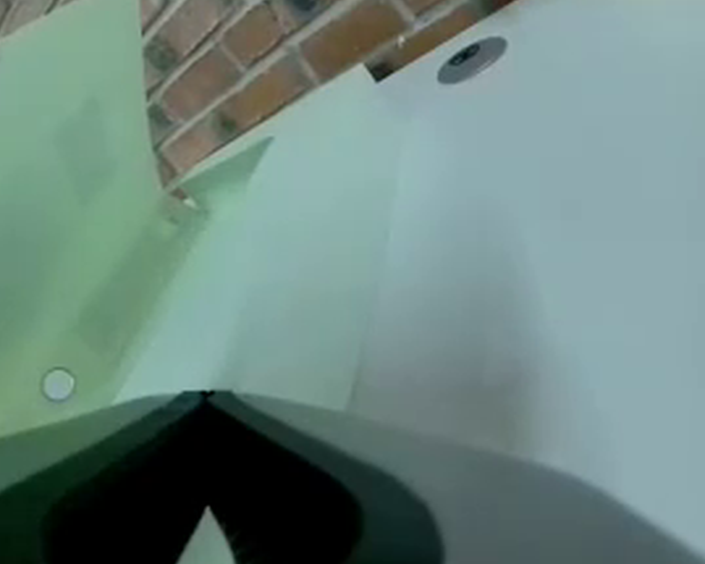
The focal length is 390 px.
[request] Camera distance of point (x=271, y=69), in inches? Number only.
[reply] 15.3
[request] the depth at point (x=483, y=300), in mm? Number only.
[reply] 167
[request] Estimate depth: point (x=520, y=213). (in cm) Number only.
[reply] 18.2
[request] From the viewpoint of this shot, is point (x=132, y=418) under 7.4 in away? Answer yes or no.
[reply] Yes
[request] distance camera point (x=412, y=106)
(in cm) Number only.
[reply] 30.1
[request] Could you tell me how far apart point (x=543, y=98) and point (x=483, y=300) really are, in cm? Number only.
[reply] 13.2
